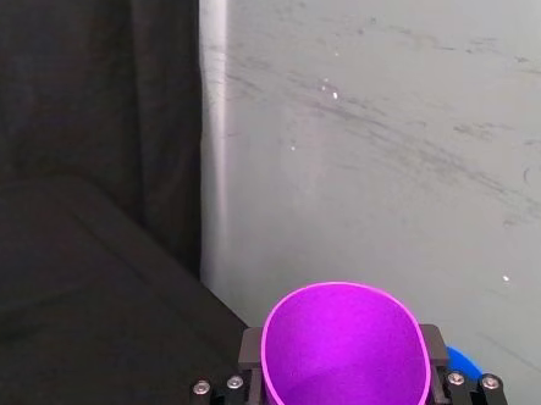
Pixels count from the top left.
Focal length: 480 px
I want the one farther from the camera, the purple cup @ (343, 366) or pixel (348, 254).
pixel (348, 254)

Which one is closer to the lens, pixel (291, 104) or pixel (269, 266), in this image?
pixel (291, 104)

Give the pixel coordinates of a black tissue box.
Not visible.

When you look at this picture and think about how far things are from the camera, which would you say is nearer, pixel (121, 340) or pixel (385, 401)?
pixel (385, 401)

